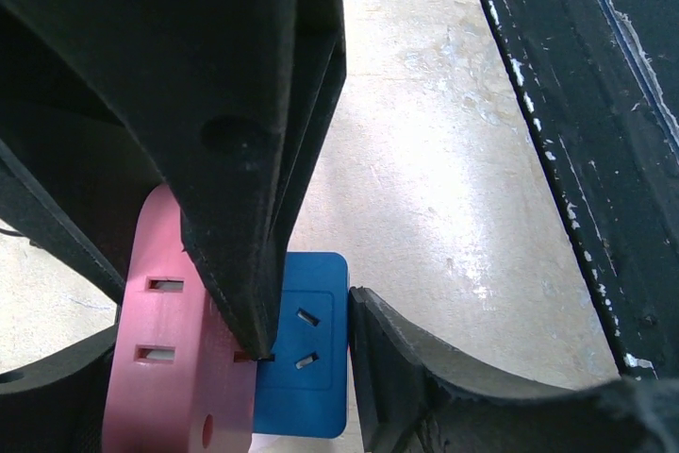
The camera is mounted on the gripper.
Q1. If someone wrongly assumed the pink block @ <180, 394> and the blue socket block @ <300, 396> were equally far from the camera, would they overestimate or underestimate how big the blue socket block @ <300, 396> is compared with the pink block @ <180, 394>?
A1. underestimate

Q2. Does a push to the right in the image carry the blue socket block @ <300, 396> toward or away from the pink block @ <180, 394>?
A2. away from

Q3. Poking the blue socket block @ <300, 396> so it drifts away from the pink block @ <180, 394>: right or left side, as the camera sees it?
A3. left

